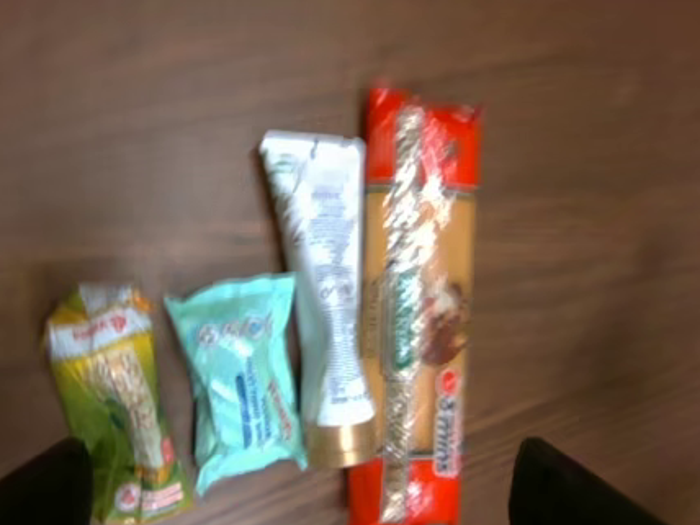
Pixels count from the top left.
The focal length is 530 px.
how far do the fingers have to go forward to get to the teal wipes pack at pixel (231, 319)
Answer: 20.6 cm
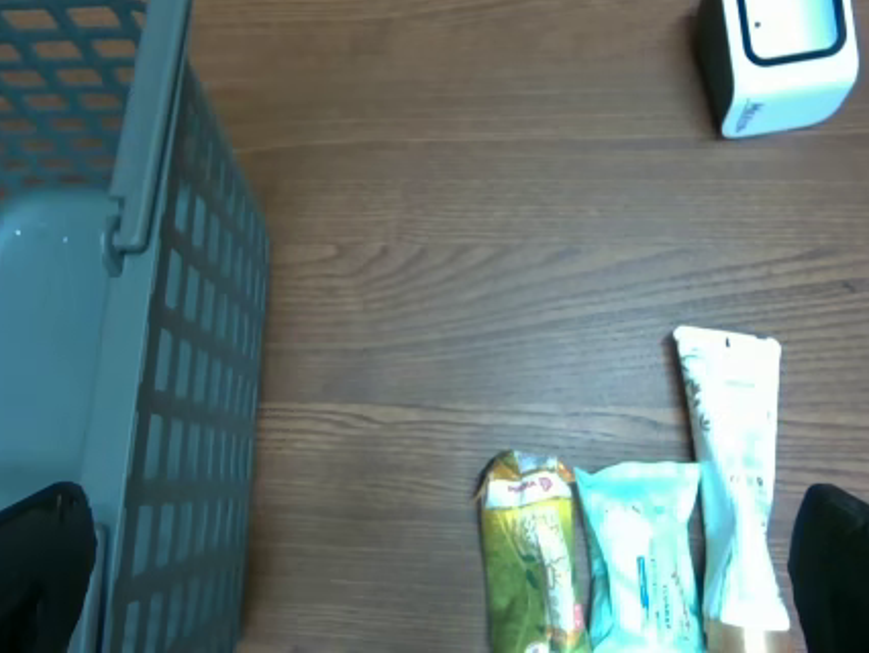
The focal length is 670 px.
how far do the fingers have to go forward to get to the teal wipes pack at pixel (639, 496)
Answer: 25.5 cm
